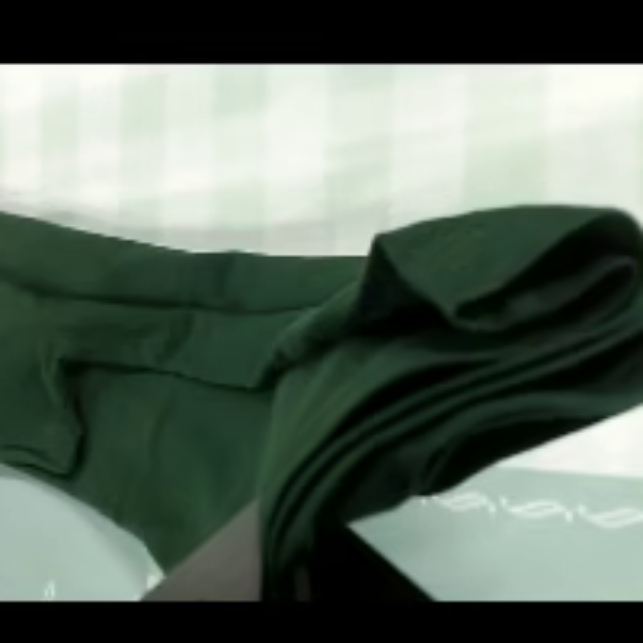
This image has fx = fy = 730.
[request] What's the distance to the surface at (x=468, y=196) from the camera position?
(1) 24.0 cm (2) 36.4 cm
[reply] 2
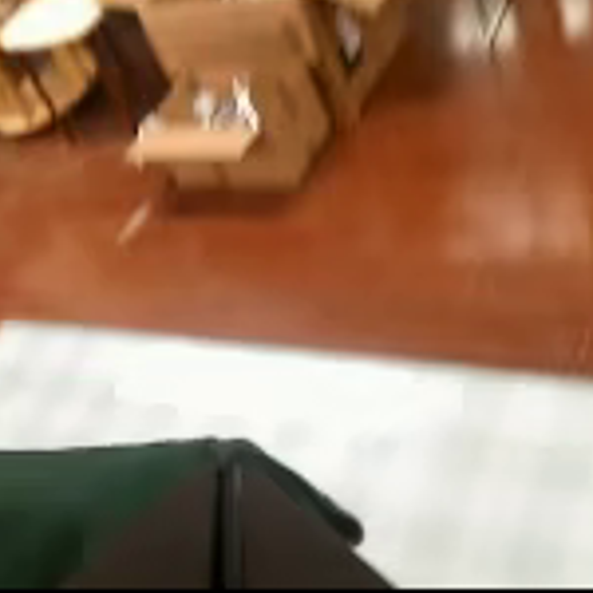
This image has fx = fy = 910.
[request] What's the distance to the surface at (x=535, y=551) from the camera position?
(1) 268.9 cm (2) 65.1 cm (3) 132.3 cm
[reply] 2
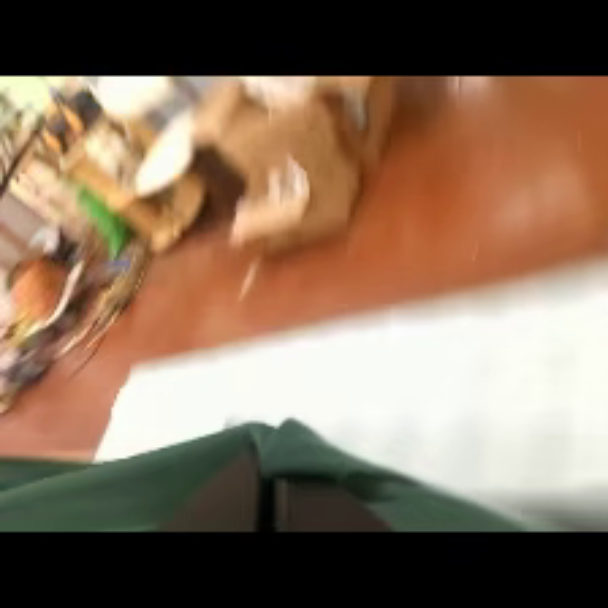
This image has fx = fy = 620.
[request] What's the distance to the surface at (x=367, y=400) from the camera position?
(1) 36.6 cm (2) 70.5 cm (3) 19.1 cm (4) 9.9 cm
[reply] 2
